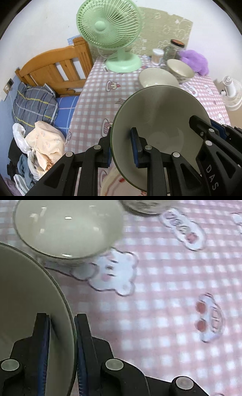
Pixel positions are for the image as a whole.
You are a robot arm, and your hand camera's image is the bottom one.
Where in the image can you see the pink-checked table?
(191, 290)

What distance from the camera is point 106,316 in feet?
0.893

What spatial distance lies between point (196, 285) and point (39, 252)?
0.218 m

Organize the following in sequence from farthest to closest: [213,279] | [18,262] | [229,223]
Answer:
[229,223] → [213,279] → [18,262]

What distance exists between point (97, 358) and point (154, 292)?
0.714 feet

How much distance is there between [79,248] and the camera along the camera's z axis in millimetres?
283

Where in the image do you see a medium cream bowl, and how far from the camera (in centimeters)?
(69, 220), 28.3 centimeters

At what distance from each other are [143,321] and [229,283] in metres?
0.159

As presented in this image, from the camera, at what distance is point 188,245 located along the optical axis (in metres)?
0.342

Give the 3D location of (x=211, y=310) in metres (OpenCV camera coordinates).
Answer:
(0.129, 0.021, 0.305)

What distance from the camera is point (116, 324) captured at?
10.67 inches

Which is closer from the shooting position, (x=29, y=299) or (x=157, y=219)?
(x=29, y=299)

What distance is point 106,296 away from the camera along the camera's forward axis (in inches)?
11.11

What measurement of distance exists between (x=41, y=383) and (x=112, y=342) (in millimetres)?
190

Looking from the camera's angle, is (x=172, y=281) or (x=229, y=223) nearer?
(x=172, y=281)

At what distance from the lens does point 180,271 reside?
0.319 metres

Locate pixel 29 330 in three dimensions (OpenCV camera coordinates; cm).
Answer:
(-5.5, 2.2, 13.3)

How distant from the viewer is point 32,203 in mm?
244

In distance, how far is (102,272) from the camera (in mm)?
294
